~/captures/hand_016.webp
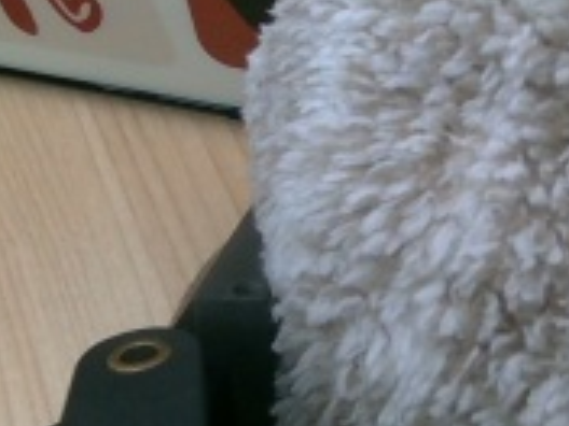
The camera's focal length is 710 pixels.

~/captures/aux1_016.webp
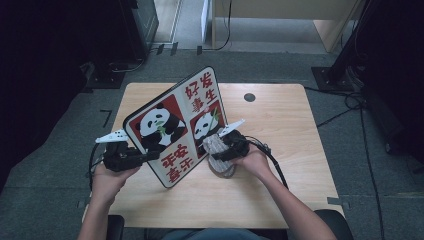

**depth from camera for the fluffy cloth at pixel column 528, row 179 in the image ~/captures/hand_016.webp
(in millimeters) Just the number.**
66

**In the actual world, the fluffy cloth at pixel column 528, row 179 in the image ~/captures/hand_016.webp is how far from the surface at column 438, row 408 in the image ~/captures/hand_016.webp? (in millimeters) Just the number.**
24

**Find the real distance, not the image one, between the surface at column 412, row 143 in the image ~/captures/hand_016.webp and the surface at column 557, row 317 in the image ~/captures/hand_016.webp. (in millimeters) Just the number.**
23

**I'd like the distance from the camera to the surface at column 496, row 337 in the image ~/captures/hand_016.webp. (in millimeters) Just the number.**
66

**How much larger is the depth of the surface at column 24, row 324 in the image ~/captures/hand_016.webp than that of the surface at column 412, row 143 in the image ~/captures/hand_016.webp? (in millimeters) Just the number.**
87

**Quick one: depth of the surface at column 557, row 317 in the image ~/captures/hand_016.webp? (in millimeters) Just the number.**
65

